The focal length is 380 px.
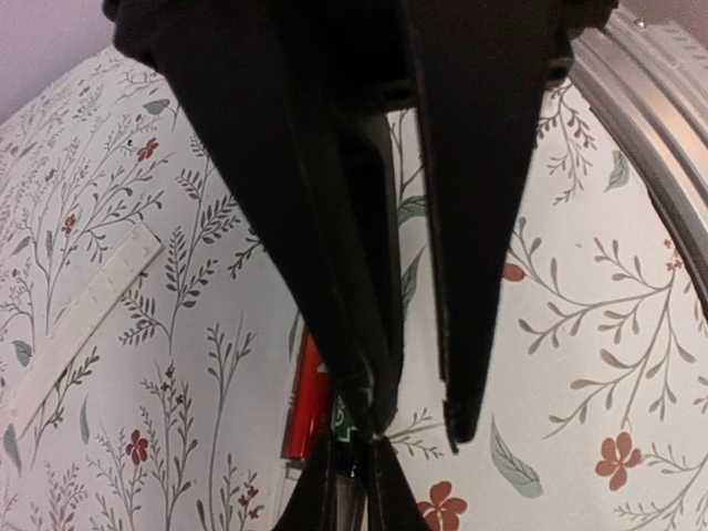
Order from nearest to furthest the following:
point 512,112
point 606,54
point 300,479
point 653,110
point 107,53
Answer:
point 512,112
point 300,479
point 653,110
point 606,54
point 107,53

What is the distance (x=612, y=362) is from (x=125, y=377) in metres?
0.199

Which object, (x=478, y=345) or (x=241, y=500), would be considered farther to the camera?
(x=241, y=500)

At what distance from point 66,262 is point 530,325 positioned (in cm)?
25.1

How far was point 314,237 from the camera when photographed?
0.049 meters

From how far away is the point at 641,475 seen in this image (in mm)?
87

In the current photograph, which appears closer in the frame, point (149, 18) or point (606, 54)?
point (149, 18)

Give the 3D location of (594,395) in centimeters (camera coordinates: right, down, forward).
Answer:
(8.3, 4.6, 10.4)

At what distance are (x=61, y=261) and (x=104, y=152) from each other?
91 millimetres

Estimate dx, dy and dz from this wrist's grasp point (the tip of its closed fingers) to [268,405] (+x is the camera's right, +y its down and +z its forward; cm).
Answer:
(-3.0, 0.1, 3.5)

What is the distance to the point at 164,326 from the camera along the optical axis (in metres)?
0.153

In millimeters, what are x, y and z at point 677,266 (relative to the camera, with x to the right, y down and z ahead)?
(133, 2, 114)

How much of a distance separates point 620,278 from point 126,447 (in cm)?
21.4

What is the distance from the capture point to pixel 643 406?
97 millimetres

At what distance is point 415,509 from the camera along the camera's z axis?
60mm

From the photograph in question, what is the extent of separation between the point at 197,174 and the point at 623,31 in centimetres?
29.0

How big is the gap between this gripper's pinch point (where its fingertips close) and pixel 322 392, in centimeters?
2.0

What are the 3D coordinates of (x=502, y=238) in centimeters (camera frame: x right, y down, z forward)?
(1.8, -0.3, 4.3)

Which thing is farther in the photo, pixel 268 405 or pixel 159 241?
pixel 159 241

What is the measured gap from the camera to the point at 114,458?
0.425 feet

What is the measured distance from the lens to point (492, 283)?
0.151 feet

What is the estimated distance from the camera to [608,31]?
180 millimetres

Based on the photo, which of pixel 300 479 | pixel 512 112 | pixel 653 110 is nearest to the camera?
pixel 512 112

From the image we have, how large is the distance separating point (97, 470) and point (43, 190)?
0.236m

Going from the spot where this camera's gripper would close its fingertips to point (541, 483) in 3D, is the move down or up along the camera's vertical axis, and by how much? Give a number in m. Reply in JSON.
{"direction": "down", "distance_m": 0.020}

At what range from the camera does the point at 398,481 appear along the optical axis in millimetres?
70

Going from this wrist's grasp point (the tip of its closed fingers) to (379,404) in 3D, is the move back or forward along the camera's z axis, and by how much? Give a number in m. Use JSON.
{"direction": "back", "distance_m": 0.034}
